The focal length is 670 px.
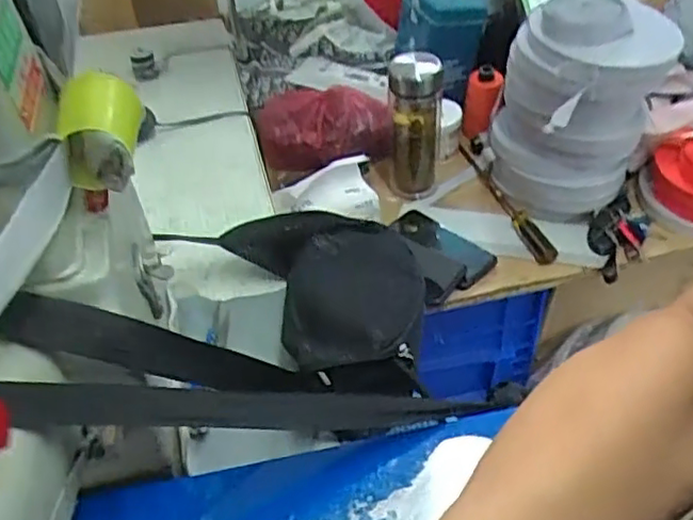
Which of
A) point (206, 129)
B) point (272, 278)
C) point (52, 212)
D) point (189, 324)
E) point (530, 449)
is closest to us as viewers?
point (530, 449)

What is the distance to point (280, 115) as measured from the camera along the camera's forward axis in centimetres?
109.8

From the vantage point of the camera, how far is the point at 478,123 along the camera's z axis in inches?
45.21

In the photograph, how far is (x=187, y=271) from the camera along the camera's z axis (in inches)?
23.04

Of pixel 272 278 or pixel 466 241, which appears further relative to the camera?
pixel 466 241

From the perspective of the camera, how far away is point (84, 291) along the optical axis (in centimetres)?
34.0

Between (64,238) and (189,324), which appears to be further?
(189,324)

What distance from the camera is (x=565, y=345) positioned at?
1090 millimetres

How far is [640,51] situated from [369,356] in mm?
635

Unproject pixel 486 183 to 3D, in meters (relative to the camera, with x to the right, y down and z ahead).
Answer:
(0.220, -0.119, 1.057)

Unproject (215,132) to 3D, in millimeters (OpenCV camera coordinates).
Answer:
(-144, -141, 745)

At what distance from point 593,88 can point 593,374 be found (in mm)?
616

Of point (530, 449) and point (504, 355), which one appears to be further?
point (504, 355)

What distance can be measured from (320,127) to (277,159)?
98 millimetres

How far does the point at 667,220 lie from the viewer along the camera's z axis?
92.4 centimetres

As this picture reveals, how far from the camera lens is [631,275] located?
1.05m

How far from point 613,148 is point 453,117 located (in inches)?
10.04

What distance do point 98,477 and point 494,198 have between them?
780mm

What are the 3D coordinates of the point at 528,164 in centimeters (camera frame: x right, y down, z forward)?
(25.8, -13.6, 95.8)

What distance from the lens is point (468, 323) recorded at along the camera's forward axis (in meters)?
1.02

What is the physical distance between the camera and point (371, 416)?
15.06 inches

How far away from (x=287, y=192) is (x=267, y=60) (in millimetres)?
442

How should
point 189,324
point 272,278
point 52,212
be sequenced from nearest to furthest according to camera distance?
point 52,212
point 189,324
point 272,278
